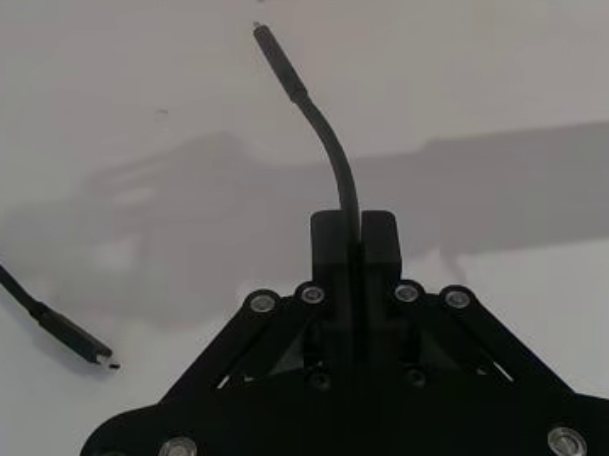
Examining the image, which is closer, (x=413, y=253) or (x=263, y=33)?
(x=413, y=253)

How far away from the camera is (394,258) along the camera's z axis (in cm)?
15.8

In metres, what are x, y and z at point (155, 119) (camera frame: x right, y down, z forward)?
(-0.079, -0.058, 0.352)

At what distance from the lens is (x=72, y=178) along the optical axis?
33.3 centimetres

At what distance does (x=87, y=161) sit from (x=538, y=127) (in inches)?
8.78

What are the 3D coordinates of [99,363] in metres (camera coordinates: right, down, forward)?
(-0.079, 0.052, 0.268)

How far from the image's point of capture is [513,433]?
105 millimetres

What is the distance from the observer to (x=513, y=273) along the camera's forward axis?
10.40 inches

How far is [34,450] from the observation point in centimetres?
25.3

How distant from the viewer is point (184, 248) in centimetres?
29.7

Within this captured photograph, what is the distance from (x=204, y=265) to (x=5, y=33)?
246 mm

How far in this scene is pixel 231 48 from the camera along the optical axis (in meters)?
0.38

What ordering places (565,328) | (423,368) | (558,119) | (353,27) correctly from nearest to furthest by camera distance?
(423,368)
(565,328)
(558,119)
(353,27)

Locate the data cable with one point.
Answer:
(328, 146)

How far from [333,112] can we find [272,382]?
9.35 inches

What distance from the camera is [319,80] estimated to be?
353 millimetres

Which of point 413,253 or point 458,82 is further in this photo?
point 458,82

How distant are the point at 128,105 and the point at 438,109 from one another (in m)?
0.17
